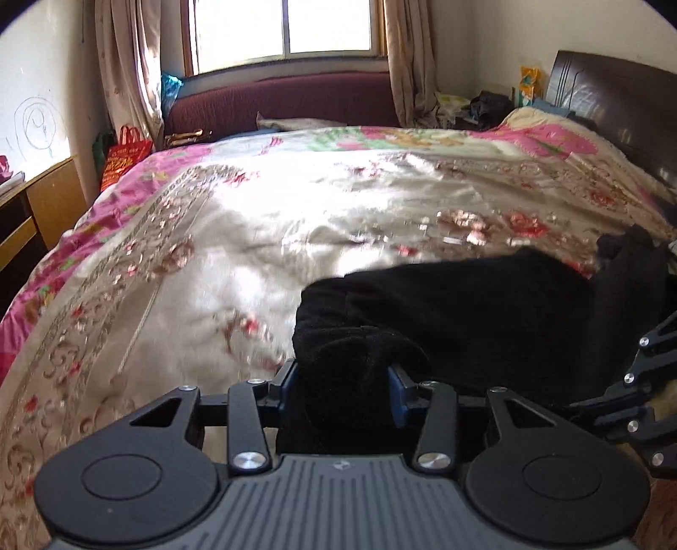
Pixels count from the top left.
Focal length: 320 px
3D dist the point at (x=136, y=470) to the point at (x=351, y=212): 48 centimeters
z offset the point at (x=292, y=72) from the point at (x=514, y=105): 28 centimeters
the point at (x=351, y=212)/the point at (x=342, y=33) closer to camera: The point at (x=351, y=212)
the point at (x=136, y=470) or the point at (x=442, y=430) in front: The point at (x=136, y=470)
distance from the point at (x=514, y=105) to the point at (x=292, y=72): 159 centimeters
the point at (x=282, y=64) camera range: 184 centimeters
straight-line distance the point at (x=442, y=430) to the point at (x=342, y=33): 271 centimeters
